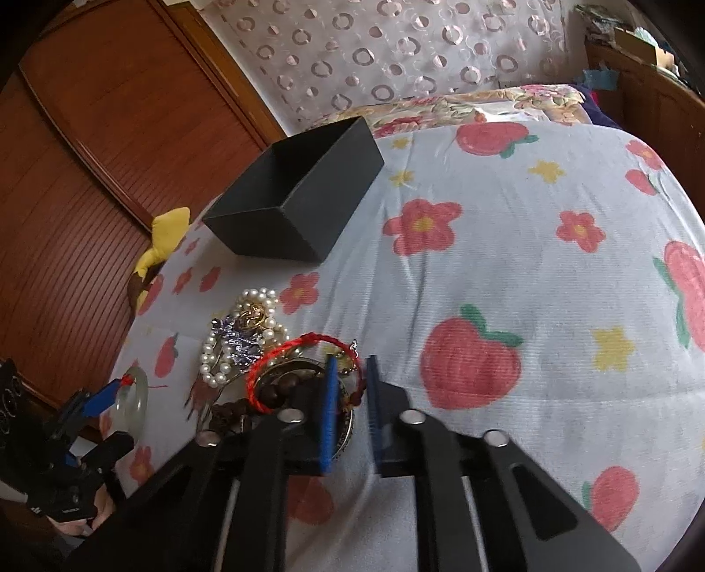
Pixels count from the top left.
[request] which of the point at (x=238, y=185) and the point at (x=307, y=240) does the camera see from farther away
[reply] The farther one is the point at (x=238, y=185).
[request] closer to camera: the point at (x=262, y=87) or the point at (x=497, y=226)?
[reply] Should be the point at (x=497, y=226).
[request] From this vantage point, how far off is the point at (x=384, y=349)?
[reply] Depth: 139 mm.
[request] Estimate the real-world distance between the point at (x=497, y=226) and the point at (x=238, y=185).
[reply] That's roughly 241 mm.
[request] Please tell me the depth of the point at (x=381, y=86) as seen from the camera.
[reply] 1495 mm.
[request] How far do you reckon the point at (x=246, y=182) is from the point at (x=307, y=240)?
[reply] I get 141 mm.
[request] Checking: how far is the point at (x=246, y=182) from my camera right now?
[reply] It's roughly 254 mm from the lens.
